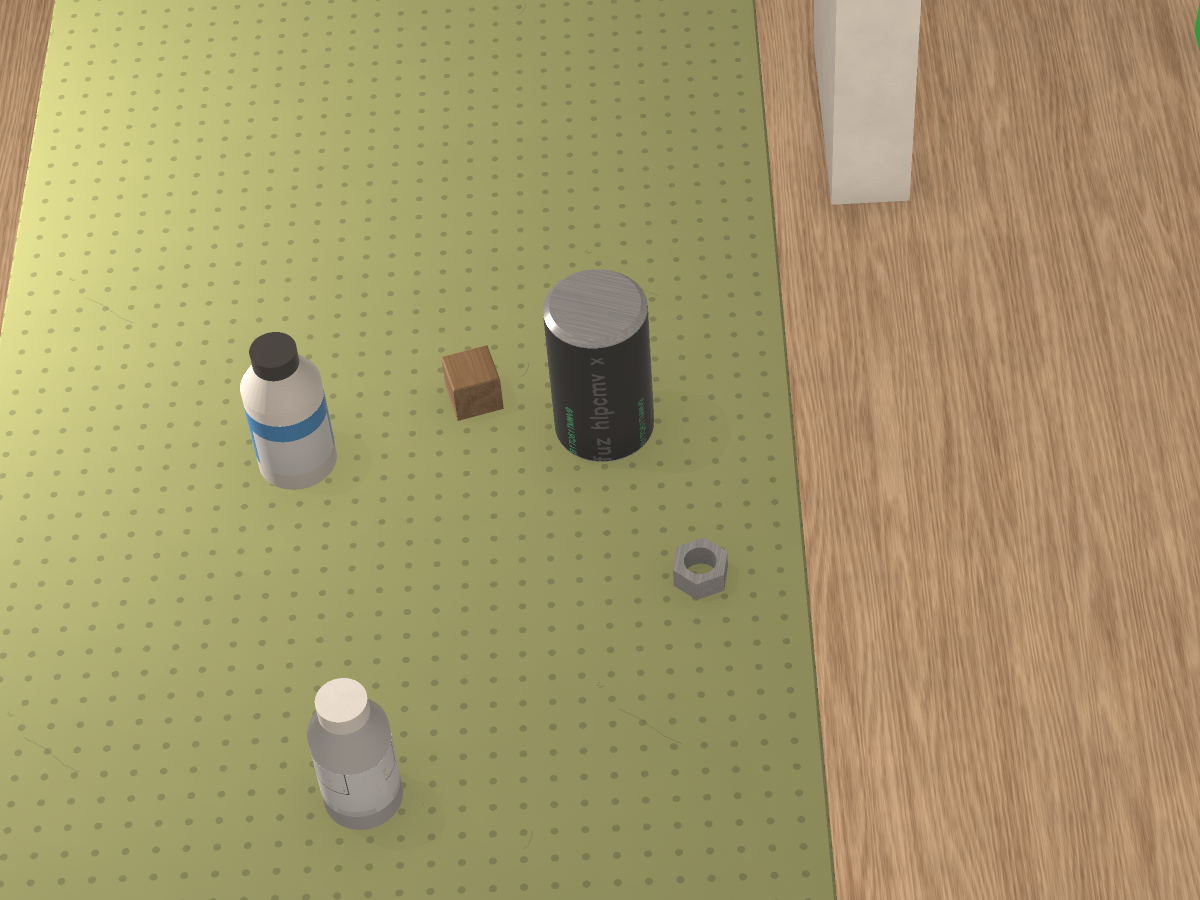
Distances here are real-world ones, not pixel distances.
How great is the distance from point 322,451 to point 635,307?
0.758 ft

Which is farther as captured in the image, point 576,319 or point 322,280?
point 322,280

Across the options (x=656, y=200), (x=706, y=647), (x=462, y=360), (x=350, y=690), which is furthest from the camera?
(x=656, y=200)

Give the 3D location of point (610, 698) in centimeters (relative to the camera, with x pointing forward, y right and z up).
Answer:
(158.1, 0.6, -15.2)

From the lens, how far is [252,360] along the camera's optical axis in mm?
1623

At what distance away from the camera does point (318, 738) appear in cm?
147.8

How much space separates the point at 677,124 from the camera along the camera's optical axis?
1893 millimetres

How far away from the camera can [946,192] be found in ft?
9.211

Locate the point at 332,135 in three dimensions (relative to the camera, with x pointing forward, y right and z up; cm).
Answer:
(190.4, -19.7, 23.2)

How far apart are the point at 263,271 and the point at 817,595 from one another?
2.752 feet

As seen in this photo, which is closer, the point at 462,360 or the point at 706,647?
the point at 706,647

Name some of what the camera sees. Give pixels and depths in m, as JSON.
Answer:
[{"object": "nut", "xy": [700, 556], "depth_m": 1.636}]

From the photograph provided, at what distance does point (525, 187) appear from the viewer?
1860 millimetres

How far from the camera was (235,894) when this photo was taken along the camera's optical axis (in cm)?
150.9

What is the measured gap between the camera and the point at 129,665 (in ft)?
5.300

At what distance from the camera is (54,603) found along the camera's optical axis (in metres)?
1.649

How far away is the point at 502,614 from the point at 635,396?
0.164 meters

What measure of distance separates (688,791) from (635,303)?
308 mm
